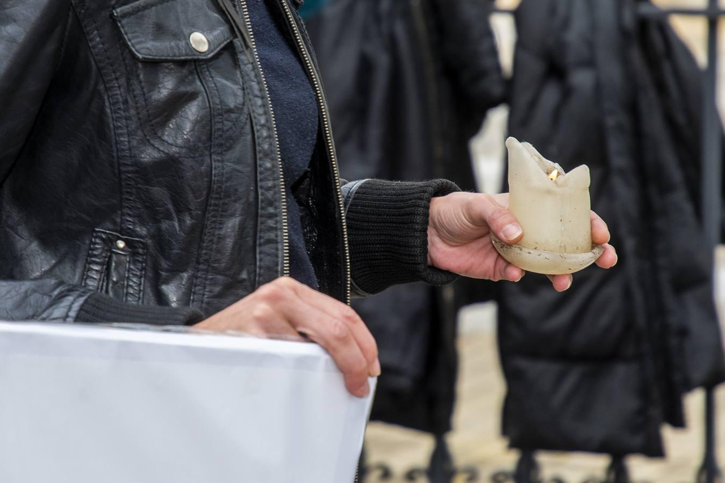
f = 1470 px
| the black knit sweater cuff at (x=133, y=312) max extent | 0.3 ft |
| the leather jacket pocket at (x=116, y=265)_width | 0.2 ft |
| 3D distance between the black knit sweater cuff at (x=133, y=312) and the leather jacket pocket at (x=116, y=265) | 0.5 ft |
